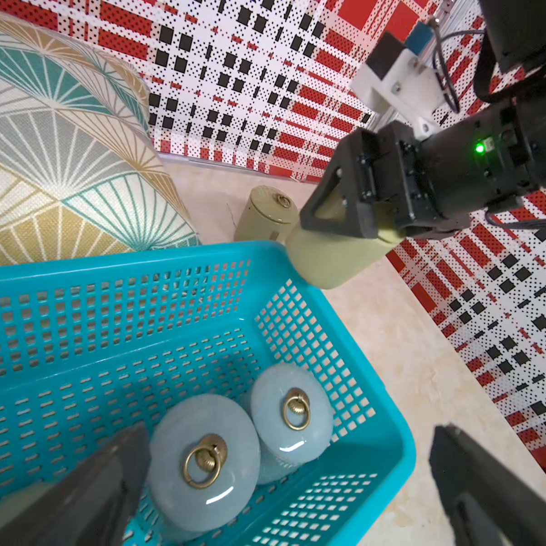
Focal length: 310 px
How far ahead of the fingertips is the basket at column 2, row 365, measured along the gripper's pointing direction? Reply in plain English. Projected onto the approach axis, the distance from the fingertips to the basket at column 2, row 365 comes to 12.4 cm.
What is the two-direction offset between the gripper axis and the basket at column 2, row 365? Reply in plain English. The in-plane displacement from the gripper axis to the basket at column 2, row 365 amounts to 22.8 cm left and 8.6 cm down.
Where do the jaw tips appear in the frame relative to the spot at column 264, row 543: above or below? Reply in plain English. The jaw tips appear above the spot at column 264, row 543 in the frame.
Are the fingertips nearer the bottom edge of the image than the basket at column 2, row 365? Yes.
